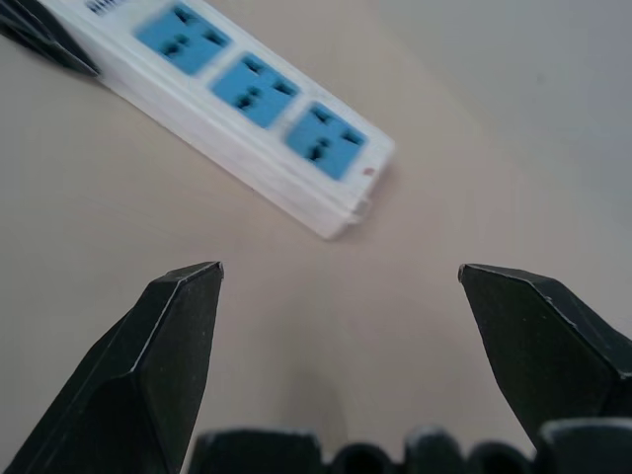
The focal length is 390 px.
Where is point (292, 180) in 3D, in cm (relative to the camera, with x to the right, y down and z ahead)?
(-0.9, -2.8, 19.3)

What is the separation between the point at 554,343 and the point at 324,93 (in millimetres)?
183

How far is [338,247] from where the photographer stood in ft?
0.70

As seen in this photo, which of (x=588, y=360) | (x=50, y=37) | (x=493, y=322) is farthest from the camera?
(x=50, y=37)

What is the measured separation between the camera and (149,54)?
18.6cm

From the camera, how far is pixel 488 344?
0.09m

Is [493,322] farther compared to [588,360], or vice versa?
[493,322]

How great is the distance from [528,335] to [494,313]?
0.01 metres

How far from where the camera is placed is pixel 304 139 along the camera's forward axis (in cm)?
20.1

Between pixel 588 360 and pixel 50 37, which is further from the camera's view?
pixel 50 37

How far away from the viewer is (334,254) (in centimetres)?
21.1

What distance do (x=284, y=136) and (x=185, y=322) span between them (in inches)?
5.47

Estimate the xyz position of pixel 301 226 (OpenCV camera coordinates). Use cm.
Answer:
(-0.5, -0.5, 21.2)

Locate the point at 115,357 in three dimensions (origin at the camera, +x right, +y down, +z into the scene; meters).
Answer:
(-0.031, 0.019, 0.061)

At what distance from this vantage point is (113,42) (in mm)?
181

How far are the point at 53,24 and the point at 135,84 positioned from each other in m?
0.04

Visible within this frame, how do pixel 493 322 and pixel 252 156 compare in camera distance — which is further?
pixel 252 156

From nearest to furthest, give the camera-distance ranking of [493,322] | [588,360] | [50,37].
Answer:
[588,360] < [493,322] < [50,37]

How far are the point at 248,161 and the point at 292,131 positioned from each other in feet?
0.09

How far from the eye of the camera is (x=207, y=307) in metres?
0.09

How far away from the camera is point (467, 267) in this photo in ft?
0.33

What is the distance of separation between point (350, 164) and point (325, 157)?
0.01 m

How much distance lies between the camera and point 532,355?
7.3cm
